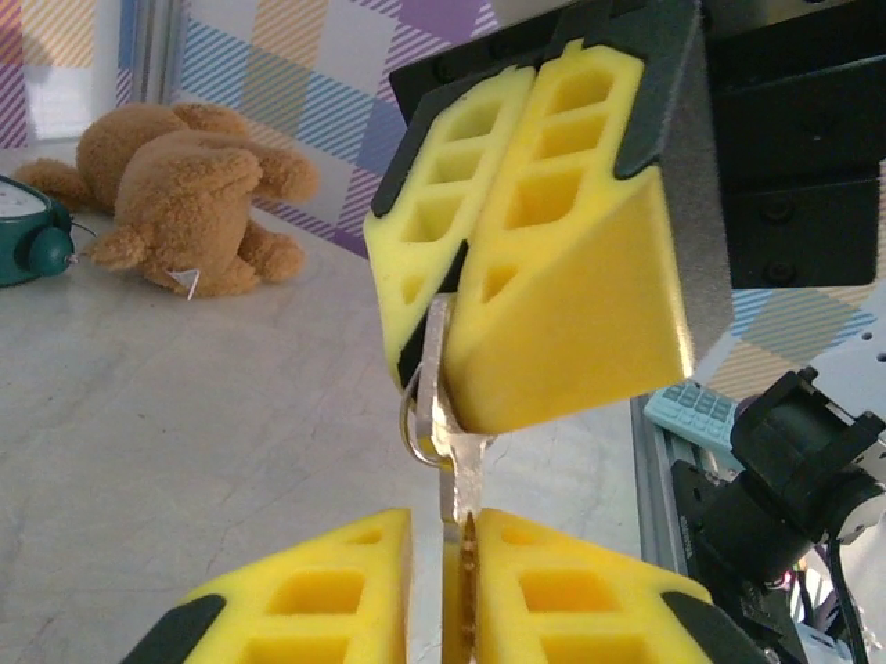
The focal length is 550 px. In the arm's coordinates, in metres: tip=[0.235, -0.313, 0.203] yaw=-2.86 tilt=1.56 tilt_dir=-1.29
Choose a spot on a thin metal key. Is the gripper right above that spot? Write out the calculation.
Thin metal key: at (457, 455)
Where the gripper would land: (439, 539)
Error right in the image ≈ -0.005 m, ignoring height (the point only appears right of the landing spot because of the viewpoint)
Error up in the image ≈ -0.008 m, ignoring height (the point only appears above the landing spot because of the viewpoint)
Image right, in the arm's axes = (cos(yaw), sin(yaw)) = (cos(-2.86), sin(-2.86)) = (-0.961, -0.278)
Image up, in the arm's axes = (-sin(yaw), cos(yaw)) = (0.278, -0.961)
Move = error right · image right + error up · image up = -0.005 · (-0.961, -0.278) + (-0.008) · (0.278, -0.961) = (0.003, 0.009) m
New position = tip + move = (0.235, -0.313) + (0.003, 0.009) = (0.238, -0.304) m
Length of the move = √(0.003² + 0.009²) = 0.009 m
Lined up (within 0.02 m)? 0.009 < 0.02, so yes
